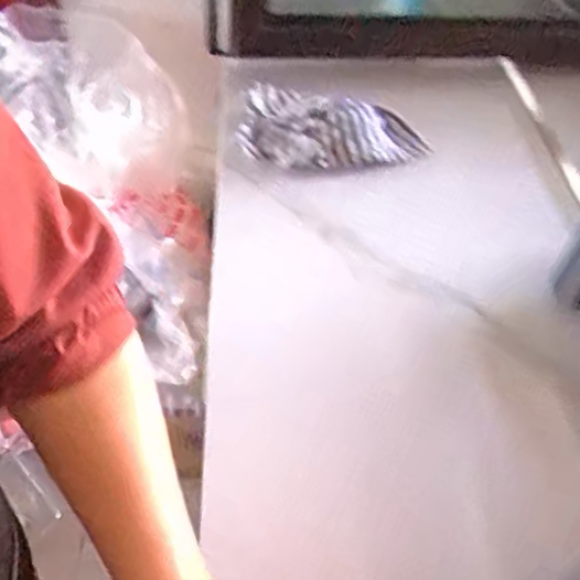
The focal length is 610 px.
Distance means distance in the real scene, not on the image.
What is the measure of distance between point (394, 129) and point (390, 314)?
0.783 ft

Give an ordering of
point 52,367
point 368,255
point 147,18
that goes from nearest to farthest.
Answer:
point 52,367
point 368,255
point 147,18

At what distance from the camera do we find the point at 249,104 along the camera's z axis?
2.423ft

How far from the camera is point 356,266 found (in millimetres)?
609

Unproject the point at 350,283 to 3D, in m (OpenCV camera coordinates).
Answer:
(0.060, -0.006, 0.618)

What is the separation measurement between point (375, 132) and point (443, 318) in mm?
240

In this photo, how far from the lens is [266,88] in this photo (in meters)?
0.729

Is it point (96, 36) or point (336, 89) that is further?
point (96, 36)

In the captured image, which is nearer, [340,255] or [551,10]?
[340,255]

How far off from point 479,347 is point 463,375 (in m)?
0.034

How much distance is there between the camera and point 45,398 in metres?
0.309

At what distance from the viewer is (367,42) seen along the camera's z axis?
75.8 cm

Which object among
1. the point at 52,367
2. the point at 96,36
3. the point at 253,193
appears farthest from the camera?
the point at 96,36

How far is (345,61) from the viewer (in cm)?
74.6

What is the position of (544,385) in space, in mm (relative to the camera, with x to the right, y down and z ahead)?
(237, 89, 575)

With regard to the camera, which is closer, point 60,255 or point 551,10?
point 60,255

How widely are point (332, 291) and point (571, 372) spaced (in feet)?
0.775

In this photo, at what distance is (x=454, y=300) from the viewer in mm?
573

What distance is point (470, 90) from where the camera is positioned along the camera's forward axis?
81.6 cm

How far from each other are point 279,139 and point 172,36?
0.285 m

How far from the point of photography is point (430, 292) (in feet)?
1.903

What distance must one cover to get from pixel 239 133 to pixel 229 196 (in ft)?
0.242

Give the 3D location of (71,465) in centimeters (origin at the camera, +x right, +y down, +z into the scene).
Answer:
(-11.4, 9.2, 31.3)
